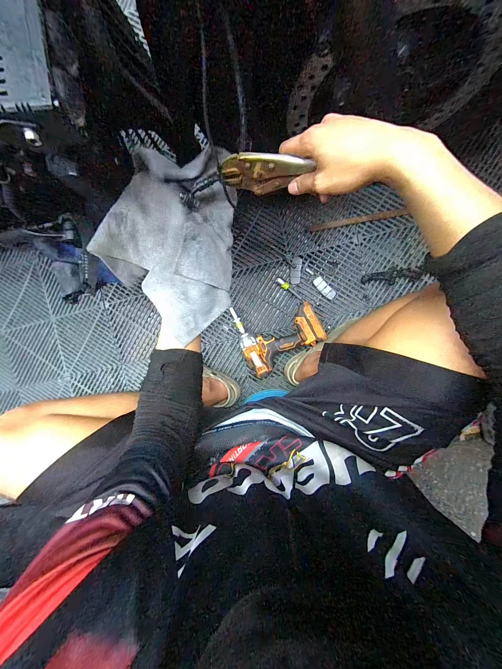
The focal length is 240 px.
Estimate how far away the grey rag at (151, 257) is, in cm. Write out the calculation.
Edges: (170, 159), (170, 337)
True span: about 28.6 cm
Span in pixels = 337 - 159 = 178 px
Depth = focal length * true span / span in pixels = 240 * 28.6 / 178 = 38.6 cm
